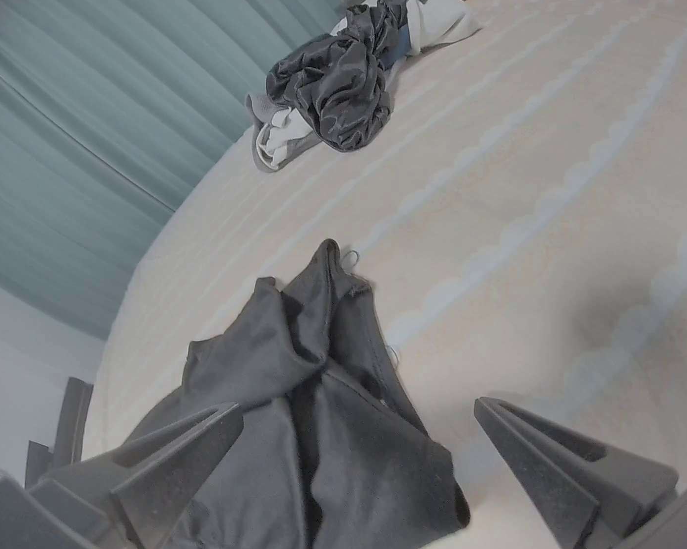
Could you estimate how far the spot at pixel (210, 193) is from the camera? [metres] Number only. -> 0.717
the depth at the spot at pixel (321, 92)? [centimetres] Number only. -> 26.8
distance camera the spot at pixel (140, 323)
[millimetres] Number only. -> 553
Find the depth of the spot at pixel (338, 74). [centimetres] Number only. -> 26.1
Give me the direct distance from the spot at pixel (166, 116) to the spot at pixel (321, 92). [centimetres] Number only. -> 144.1
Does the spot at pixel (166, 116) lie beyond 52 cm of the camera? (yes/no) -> Yes.
